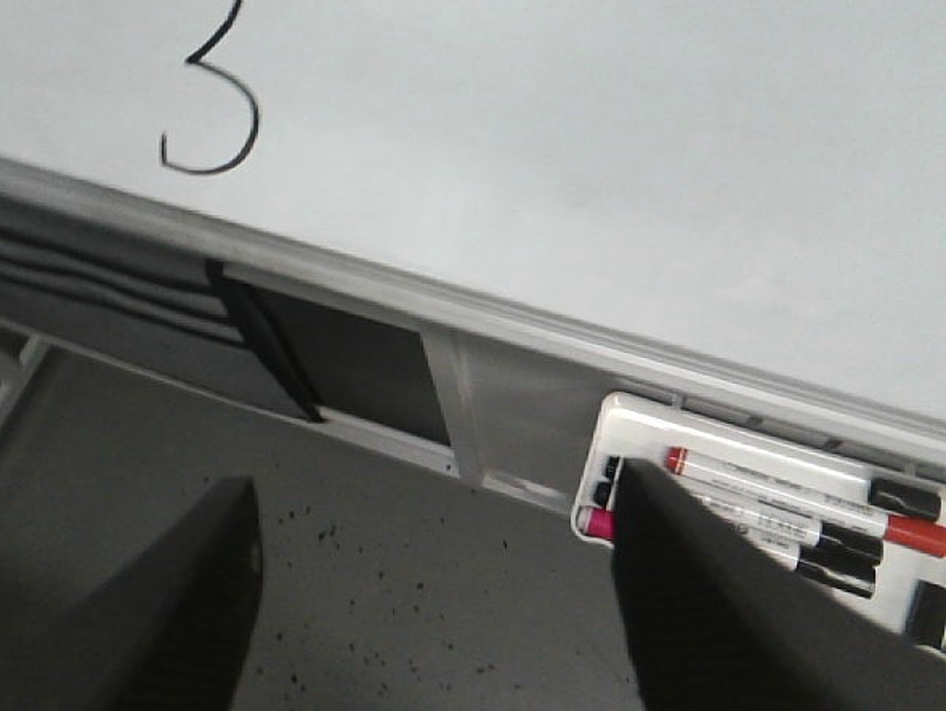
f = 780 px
Which half of the photo should I crop off to remove the part of the whiteboard located at 674,142, left or right? -> Right.
Suppose the marker located at 922,535 gets bumped rightward in the photo. Does that move it toward the centre? -> No.
